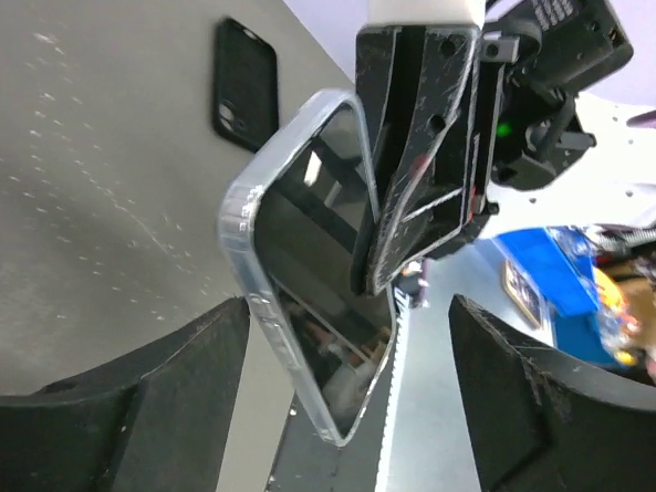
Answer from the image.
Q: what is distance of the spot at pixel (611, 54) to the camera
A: 0.242 meters
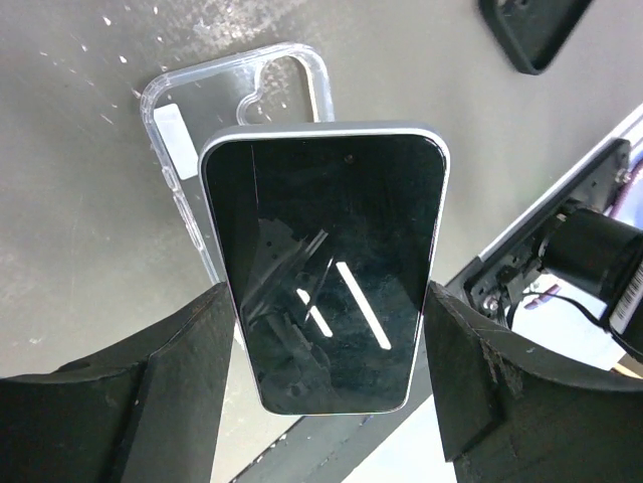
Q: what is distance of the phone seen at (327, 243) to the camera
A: 0.126 meters
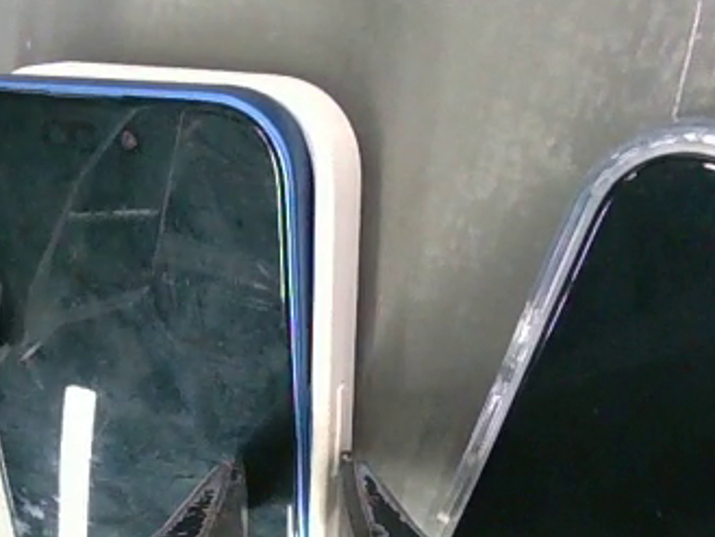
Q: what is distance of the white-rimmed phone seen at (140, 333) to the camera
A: 0.145 meters
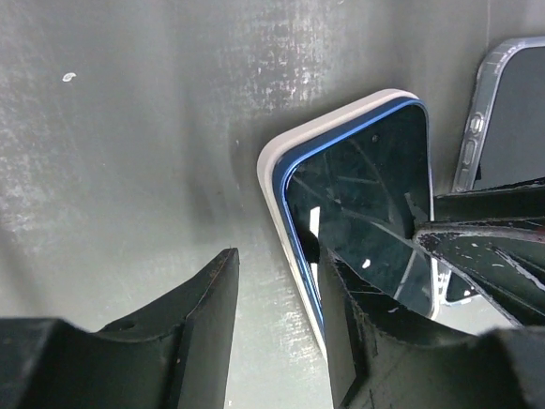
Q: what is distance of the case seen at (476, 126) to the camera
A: 0.170 meters
